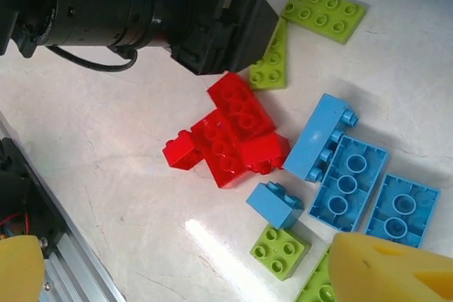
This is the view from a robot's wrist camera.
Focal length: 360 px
From the image, the width of the small light blue brick at (269, 199) is estimated at 2.4 centimeters.
Tip to tip, the small light blue brick at (269, 199) measures about 3.9 centimeters.
